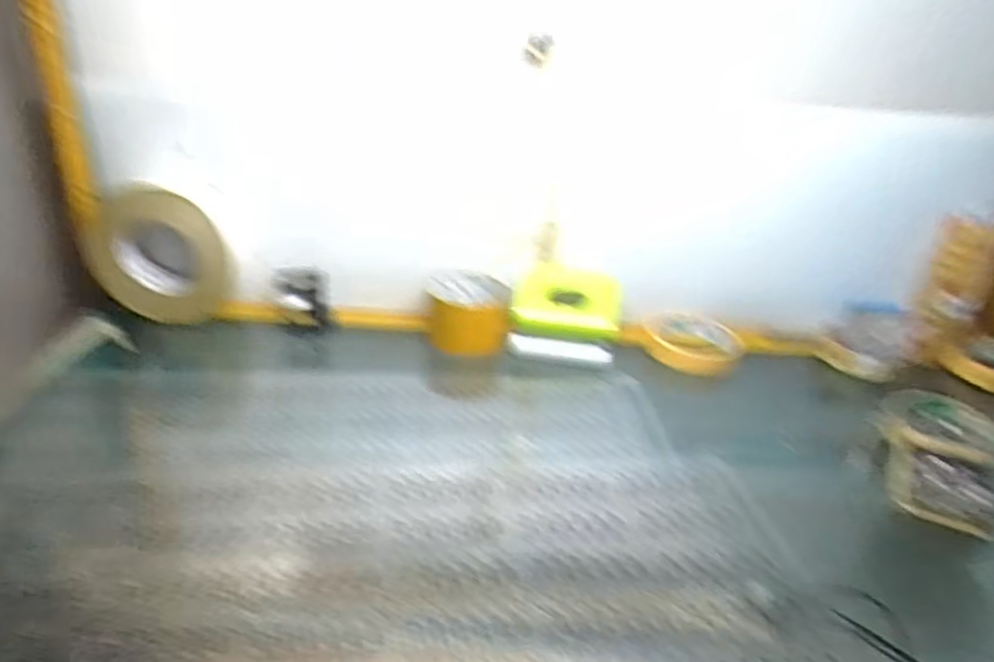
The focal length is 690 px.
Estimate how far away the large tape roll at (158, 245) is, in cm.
69.3
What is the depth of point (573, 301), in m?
0.667
